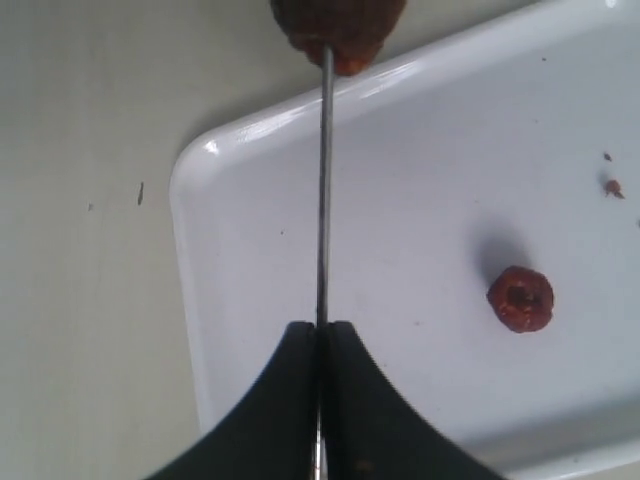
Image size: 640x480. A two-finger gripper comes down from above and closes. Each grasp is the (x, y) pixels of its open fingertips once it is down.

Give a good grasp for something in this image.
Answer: [[462, 278], [581, 331]]

